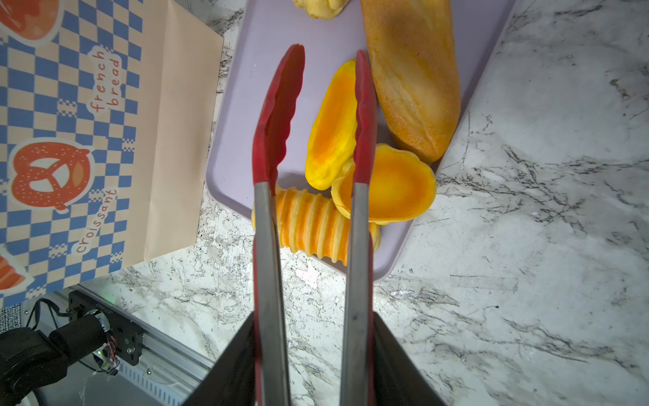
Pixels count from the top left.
Looking at this photo, is the lavender tray at (245, 105) or the tart shell at (396, 183) farther from where the picture was taken? The lavender tray
10 cm: is the oval bun at (333, 129) farther than that from the camera? Yes
Which has the lower depth value, the long loaf at (414, 80) or the ribbed roll at (308, 225)? The long loaf
